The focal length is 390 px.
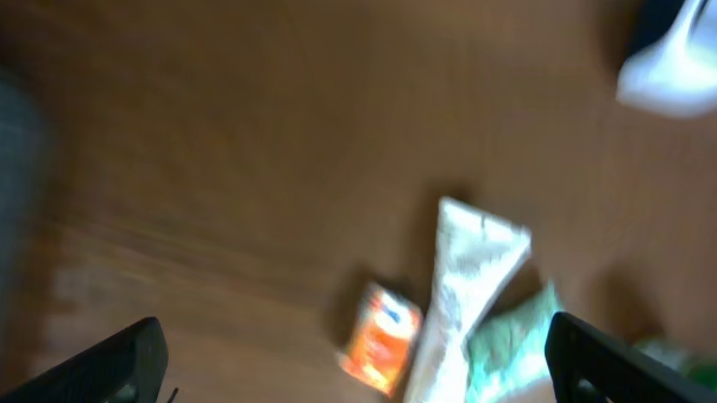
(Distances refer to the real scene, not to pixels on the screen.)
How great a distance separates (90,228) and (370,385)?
11.46 inches

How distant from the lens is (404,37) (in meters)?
0.376

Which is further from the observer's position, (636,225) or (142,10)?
(636,225)

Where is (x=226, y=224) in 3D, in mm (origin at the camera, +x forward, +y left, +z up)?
(353, 121, -21)

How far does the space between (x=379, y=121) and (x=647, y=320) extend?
1.149 ft

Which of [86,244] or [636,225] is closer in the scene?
[86,244]

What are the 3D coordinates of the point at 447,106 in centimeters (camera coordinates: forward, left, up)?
(38.0, -8.8, 9.4)

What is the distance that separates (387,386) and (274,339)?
114 mm

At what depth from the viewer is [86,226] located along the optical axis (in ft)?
1.107

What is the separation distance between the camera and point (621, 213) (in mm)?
401

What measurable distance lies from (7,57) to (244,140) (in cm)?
21.2

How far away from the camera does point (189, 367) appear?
1.136ft

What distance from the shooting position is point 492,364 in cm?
35.5

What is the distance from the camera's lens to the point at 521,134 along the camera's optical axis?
389 mm

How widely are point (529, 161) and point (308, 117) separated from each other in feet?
0.739

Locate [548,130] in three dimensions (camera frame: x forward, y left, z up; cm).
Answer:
(39.2, -19.4, 7.3)

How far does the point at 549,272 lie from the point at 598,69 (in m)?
0.218

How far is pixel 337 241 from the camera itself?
365mm

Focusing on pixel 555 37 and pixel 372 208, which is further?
pixel 555 37

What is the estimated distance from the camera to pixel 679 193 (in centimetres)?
40.9

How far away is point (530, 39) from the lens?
391 millimetres
